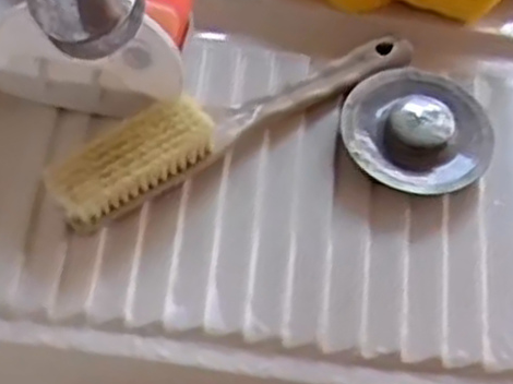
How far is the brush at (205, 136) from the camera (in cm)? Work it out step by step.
Edges: (63, 220), (400, 41)
Actual size parallel to the image plane ≈ 21.3 cm
Size in the image = √((400 − 63)² + (220 − 41)²) = 382 px
Focal length ≈ 830 px
Depth = focal length × actual size / size in the image = 830 × 21.3 / 382 = 46.3 cm
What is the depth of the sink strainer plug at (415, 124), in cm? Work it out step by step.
Edges: (338, 132), (493, 132)
Actual size parallel to the image plane ≈ 8.7 cm
Size in the image = 493 − 338 = 155 px
Depth = focal length × actual size / size in the image = 830 × 8.7 / 155 = 46.6 cm
